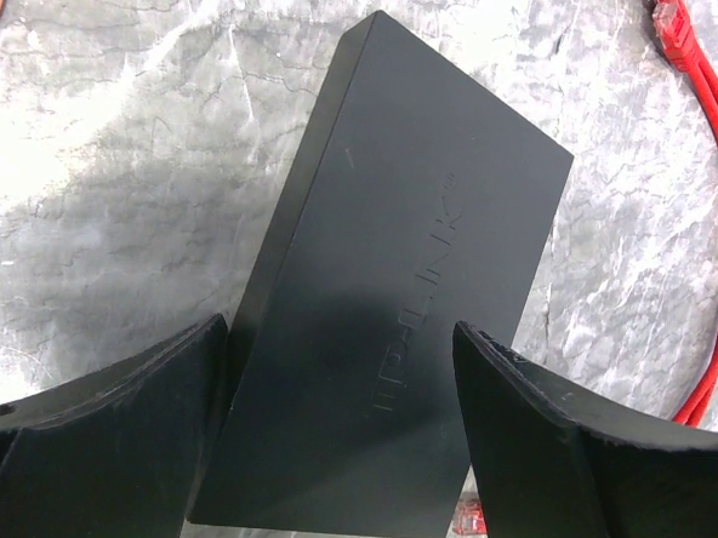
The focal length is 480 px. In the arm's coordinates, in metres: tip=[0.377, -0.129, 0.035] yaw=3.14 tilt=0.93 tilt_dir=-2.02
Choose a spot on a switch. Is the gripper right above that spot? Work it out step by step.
Switch: at (394, 285)
Going straight down, the gripper lands at: (337, 330)
Offset right in the picture ≈ 0.017 m
Offset up in the picture ≈ 0.014 m
Picture right, in the arm's axes = (cos(yaw), sin(yaw)) = (cos(3.14), sin(3.14)) = (-1.000, 0.002)
Picture up, in the arm's axes = (-sin(yaw), cos(yaw)) = (-0.002, -1.000)
Move = offset right · picture right + offset up · picture up = 0.017 · (-1.000, 0.002) + 0.014 · (-0.002, -1.000) = (-0.017, -0.014) m
Goal = tip + move = (0.377, -0.129) + (-0.017, -0.014) = (0.360, -0.143) m
Distance to move = √((-0.017)² + (-0.014)²) = 0.022 m
Lined up (within 0.02 m)? 0.022 ≥ 0.02, so no
